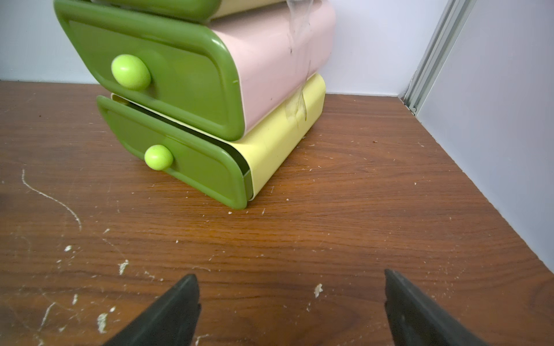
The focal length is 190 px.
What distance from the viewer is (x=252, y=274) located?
172 millimetres

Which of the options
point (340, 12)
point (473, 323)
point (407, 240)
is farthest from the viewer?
point (340, 12)

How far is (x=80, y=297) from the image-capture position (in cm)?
15.3

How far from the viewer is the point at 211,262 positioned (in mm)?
177

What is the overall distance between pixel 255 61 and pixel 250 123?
0.140 ft

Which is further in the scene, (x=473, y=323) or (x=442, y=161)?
(x=442, y=161)

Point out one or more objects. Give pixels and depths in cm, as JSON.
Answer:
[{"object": "bottom drawer", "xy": [179, 159], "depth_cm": 20.0}]

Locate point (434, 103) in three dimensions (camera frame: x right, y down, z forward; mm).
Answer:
(326, -139, 420)

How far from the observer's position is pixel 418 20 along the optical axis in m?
0.380

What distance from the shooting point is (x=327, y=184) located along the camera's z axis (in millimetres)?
254

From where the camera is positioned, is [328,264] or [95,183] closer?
[328,264]

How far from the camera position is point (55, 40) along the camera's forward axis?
37.0cm

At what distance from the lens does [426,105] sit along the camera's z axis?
44.1 cm

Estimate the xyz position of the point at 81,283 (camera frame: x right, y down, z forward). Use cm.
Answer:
(-16.7, 8.5, 15.9)

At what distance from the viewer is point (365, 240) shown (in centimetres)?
20.3

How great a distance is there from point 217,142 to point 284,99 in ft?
0.278

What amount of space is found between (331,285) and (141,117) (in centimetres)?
23.1

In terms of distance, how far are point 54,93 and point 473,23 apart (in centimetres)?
82.8
